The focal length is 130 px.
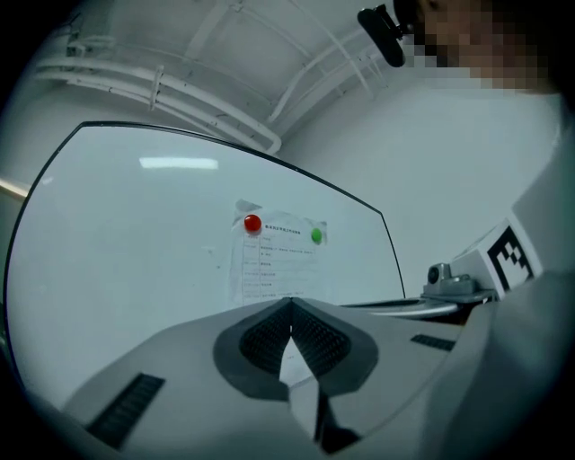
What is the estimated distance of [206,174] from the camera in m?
0.21

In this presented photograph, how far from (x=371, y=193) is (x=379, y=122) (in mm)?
722

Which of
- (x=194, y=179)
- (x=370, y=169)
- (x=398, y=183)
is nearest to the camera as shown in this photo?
(x=194, y=179)

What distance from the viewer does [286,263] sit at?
0.23 m

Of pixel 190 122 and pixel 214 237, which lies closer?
pixel 214 237

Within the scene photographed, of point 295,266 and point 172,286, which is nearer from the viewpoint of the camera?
point 172,286

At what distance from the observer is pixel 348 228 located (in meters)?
0.39

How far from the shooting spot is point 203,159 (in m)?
0.22

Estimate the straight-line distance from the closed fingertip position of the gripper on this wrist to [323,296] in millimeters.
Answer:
164

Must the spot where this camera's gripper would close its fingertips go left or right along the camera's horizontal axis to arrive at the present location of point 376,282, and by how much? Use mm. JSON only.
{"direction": "right", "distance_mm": 276}

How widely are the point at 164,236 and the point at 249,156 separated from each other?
0.24 meters

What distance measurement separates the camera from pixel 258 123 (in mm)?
1107

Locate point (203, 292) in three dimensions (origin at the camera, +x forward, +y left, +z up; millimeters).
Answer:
(149, 109, -80)

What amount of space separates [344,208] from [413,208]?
0.64 m

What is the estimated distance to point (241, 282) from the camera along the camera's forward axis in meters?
0.18

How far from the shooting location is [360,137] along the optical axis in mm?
1002

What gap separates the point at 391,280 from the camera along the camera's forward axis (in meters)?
0.45

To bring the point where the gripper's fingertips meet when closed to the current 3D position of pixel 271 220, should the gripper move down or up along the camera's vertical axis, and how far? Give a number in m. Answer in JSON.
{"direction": "up", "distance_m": 0.072}

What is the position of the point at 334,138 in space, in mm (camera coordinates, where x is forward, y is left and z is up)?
(1212, -477, 955)

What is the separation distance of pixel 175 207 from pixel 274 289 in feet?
0.64

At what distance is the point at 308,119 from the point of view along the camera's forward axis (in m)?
1.57

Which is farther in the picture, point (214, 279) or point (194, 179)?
point (194, 179)

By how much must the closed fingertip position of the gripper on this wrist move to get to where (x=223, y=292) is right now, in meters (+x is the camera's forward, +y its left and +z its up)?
(0.051, 0.095, -0.029)

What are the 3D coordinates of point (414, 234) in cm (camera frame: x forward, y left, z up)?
(63.2, -74.4, -2.6)

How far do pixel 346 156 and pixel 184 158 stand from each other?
125.7 cm

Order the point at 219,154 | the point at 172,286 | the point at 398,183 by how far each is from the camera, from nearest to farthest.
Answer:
the point at 172,286
the point at 219,154
the point at 398,183

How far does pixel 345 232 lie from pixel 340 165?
39.08 inches
